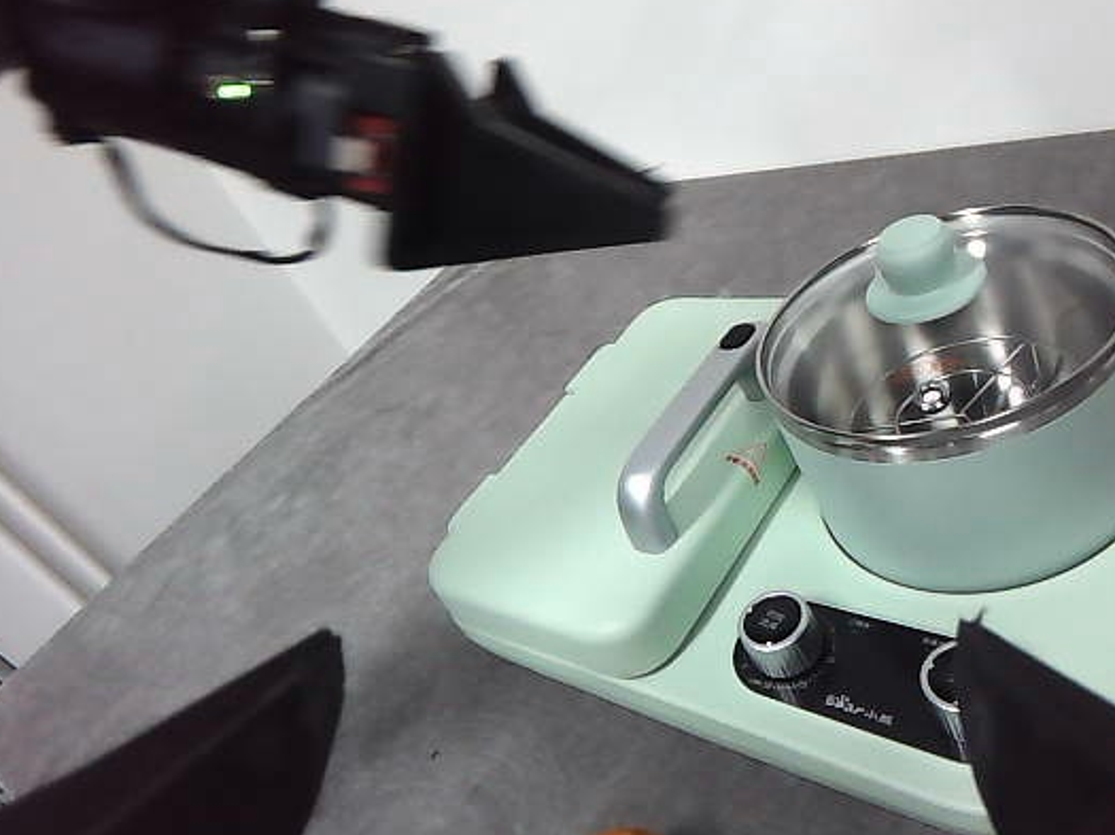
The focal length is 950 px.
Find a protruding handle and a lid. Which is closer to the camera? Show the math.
Protruding handle: pixel (642, 504), depth ≈ 44.8 cm
Lid: pixel (973, 324), depth ≈ 40.5 cm
Comparison: 40.5 < 44.8
Closer to the camera: lid
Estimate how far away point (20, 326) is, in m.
1.377
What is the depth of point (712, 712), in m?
0.417
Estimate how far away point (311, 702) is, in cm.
11.1
